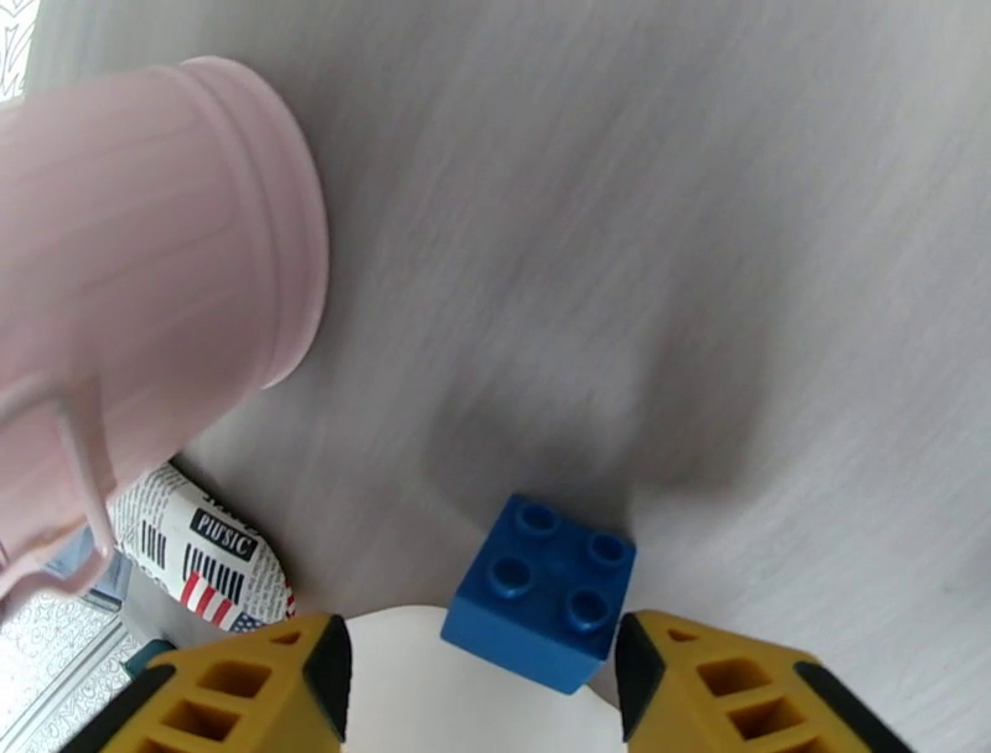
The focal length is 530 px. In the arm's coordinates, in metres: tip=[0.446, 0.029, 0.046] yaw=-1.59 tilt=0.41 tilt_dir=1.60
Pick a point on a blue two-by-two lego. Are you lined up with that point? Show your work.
Blue two-by-two lego: at (541, 605)
Spot straight below the gripper: (504, 643)
Error right in the image ≈ 0.006 m
Error up in the image ≈ 0.011 m
Image right, in the arm's axes = (cos(yaw), sin(yaw)) = (cos(-1.59), sin(-1.59)) = (-0.019, -1.000)
Image up, in the arm's axes = (-sin(yaw), cos(yaw)) = (1.000, -0.019)
Move = error right * image right + error up * image up = 0.006 * (-0.019, -1.000) + 0.011 * (1.000, -0.019) = (0.011, -0.006) m
New position = tip + move = (0.446, 0.029) + (0.011, -0.006) = (0.457, 0.023) m
Length of the move = sqrt(0.011^2 + (-0.006)^2) = 0.013 m
Lined up (within 0.02 m)? 0.013 < 0.02, so yes
